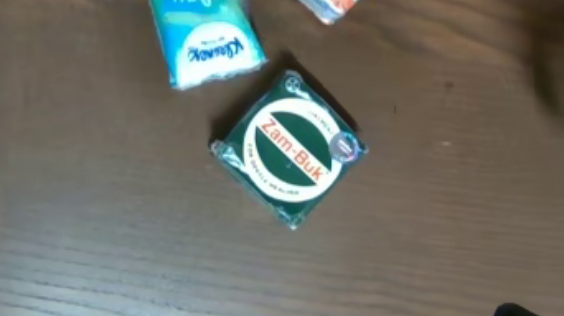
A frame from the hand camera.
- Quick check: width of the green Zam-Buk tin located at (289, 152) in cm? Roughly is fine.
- The estimated width of the green Zam-Buk tin located at (289, 152) is 6 cm.
